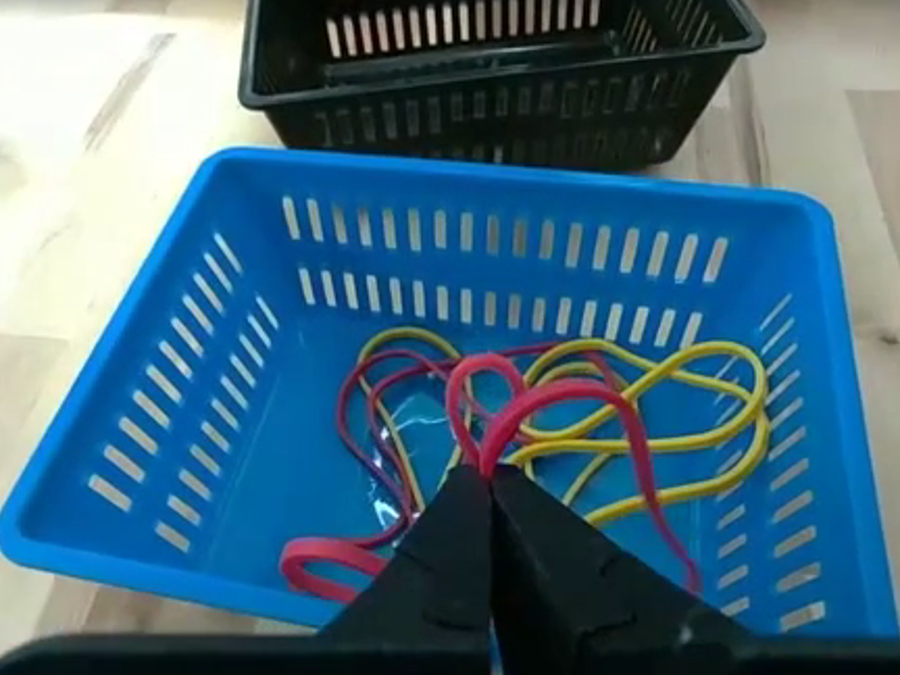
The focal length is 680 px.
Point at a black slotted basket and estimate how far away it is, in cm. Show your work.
Position in the image: (538, 78)
Opposite edges: (242, 81), (719, 81)
Size in pixels = 719 - 242 = 477 px
Physical size: about 14.5 cm
Distance from the camera = focal length * physical size / size in pixels = 680 * 14.5 / 477 = 20.7 cm
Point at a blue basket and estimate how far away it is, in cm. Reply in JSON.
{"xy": [321, 248], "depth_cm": 19.0}
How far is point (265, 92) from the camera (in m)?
0.207
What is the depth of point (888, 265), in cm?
21.3
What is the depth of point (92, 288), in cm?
23.3
